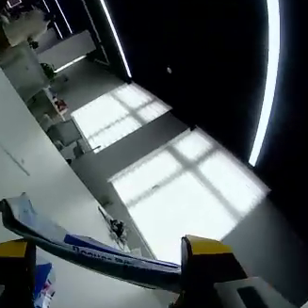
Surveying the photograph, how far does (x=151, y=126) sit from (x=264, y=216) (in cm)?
251.7

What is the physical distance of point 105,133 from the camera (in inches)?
151.69

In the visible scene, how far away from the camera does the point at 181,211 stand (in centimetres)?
260.8

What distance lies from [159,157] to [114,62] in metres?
3.62

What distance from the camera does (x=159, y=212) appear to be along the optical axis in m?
2.65

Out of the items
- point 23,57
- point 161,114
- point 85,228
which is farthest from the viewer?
point 161,114

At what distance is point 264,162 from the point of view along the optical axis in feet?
9.10

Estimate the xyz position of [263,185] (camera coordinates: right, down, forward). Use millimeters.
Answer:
(1650, 458, 2608)

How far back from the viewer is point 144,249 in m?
2.30

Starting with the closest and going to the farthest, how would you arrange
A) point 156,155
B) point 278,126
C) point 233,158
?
point 278,126 → point 233,158 → point 156,155

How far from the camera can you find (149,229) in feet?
8.20

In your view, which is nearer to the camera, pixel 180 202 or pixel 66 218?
pixel 66 218

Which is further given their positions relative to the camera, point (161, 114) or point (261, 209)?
point (161, 114)

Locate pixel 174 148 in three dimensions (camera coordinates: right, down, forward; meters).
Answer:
(0.336, -0.094, 3.352)

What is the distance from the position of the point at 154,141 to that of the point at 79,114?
2.15 metres

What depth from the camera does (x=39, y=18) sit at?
5.989 feet

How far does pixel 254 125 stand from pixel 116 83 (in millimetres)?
3875

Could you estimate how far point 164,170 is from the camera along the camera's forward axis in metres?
3.08

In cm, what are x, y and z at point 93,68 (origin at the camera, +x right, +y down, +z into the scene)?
(-187.6, -284.0, 589.0)

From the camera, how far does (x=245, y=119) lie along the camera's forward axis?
276.6 cm

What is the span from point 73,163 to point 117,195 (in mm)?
1040

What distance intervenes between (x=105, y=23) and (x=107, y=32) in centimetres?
29.4

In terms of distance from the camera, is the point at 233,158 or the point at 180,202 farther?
the point at 233,158
